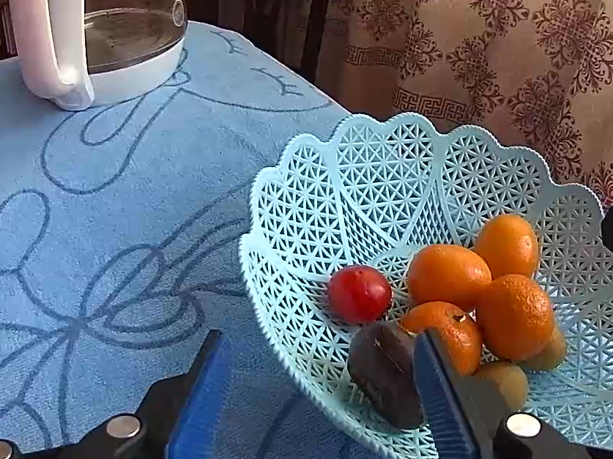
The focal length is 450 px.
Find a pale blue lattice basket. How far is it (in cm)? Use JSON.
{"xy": [386, 188], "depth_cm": 26.4}
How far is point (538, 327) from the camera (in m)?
0.175
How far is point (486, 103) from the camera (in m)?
0.713
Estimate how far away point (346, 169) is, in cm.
25.1
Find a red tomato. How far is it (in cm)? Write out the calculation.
Pixel: (357, 290)
Opposite edges: (328, 300), (390, 288)
Apparent size = √((390 − 328)² + (300 − 288)²) = 63 px
Real size ≈ 2.9 cm
Distance from the camera = focal length × real size / apparent size = 450 × 2.9 / 63 = 20.7 cm
